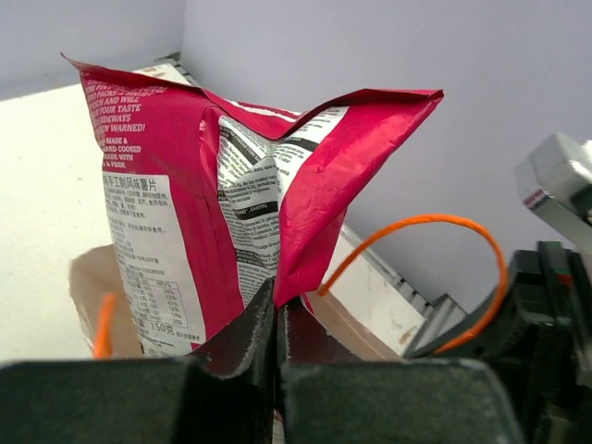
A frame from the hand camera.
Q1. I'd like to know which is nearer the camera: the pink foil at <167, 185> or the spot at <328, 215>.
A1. the spot at <328, 215>

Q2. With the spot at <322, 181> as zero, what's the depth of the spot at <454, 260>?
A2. 490 mm

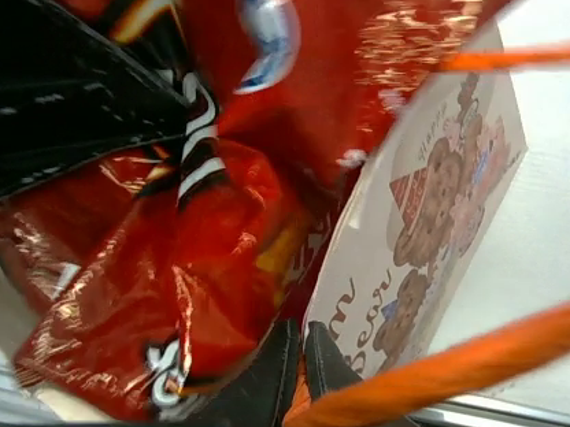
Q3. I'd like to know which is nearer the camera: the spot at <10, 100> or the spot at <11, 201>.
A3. the spot at <10, 100>

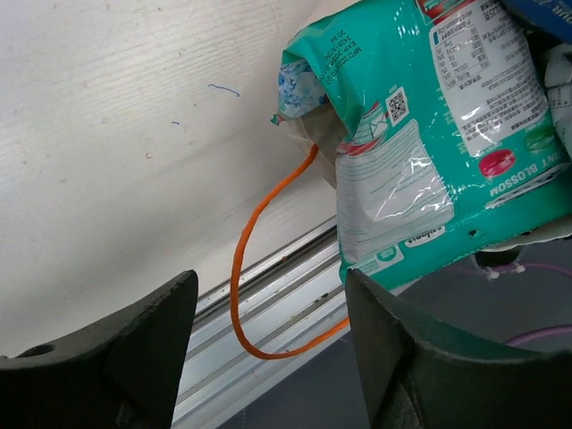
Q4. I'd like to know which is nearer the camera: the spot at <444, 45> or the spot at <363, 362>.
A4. the spot at <363, 362>

